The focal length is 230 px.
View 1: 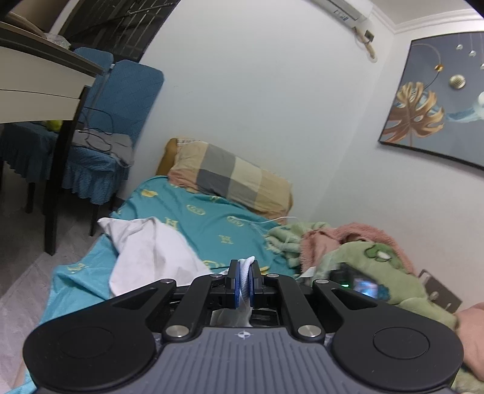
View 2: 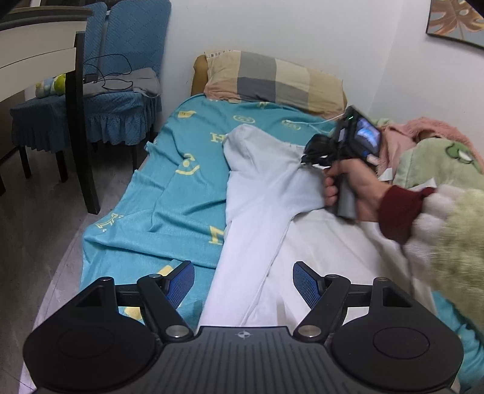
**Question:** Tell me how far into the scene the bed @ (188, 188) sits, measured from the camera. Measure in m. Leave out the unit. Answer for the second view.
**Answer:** 0.358

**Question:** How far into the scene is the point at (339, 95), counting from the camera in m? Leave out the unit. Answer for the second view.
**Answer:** 0.992

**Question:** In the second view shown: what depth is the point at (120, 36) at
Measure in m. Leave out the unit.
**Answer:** 0.788

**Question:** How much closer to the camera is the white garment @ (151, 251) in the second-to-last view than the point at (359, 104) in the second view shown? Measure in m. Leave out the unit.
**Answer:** 0.830

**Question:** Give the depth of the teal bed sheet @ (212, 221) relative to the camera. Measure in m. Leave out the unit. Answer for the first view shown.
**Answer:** 0.821

